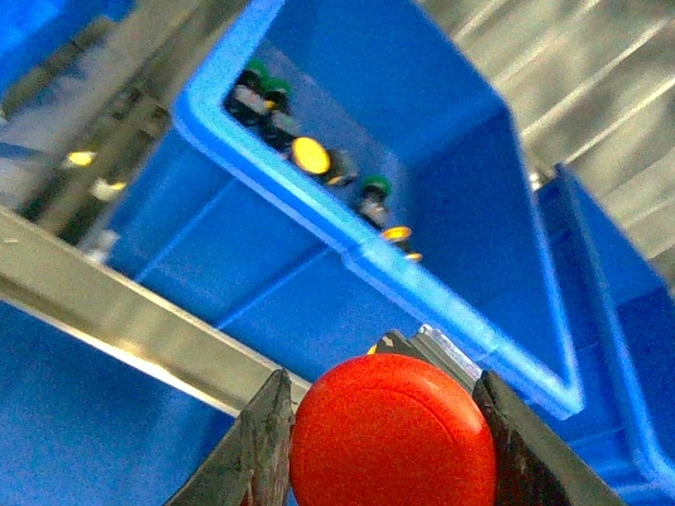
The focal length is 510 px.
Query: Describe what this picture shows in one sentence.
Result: A gripper holds a part with a large round red top in front of a blue plastic bin containing several small black parts with green and yellow tops.
Query: how far past the yellow button seen at (310, 158) is pixel (473, 127), depth-wise
In centimeters, please.
Result: 17.9 centimetres
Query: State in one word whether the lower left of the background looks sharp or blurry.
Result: Blurry
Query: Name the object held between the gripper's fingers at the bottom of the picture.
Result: A large red push button
